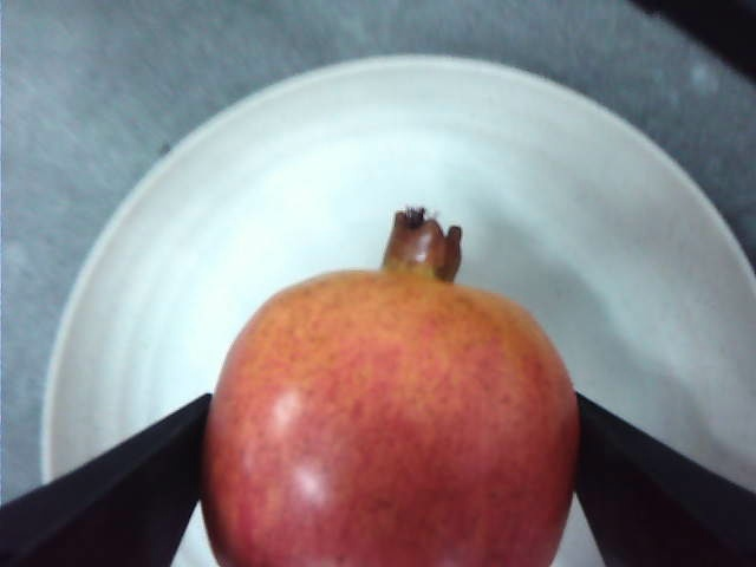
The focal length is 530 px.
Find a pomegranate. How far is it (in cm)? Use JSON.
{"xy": [392, 422], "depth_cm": 8.0}
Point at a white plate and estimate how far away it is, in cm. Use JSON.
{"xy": [586, 227], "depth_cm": 16.2}
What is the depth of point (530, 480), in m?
0.085
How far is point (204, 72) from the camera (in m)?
0.202
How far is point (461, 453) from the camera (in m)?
0.080
